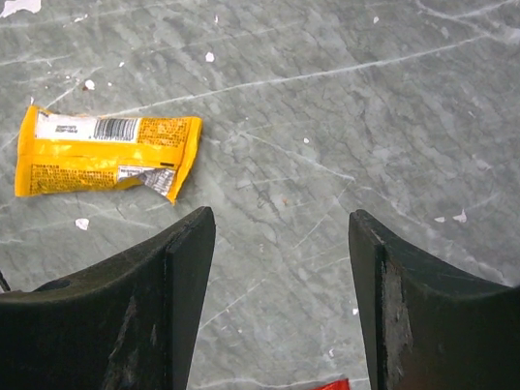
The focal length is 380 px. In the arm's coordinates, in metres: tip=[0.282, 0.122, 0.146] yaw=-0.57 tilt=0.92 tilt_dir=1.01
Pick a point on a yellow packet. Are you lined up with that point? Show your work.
Yellow packet: at (68, 153)
Where the gripper would land if lowered vertically: (293, 197)
Error right in the picture ≈ -0.160 m
Error up in the picture ≈ 0.031 m
Picture right, in the arm's axes = (cos(yaw), sin(yaw)) = (cos(-0.57), sin(-0.57)) = (0.842, -0.540)
Picture up, in the arm's axes = (-sin(yaw), cos(yaw)) = (0.540, 0.842)
Move = error right · picture right + error up · picture up = -0.160 · (0.842, -0.540) + 0.031 · (0.540, 0.842) = (-0.118, 0.113) m
Goal = tip + move = (0.282, 0.122) + (-0.118, 0.113) = (0.164, 0.235) m
Length of the move = √((-0.118)² + 0.113²) = 0.163 m
Lined up (within 0.02 m)? 0.163 ≥ 0.02, so no
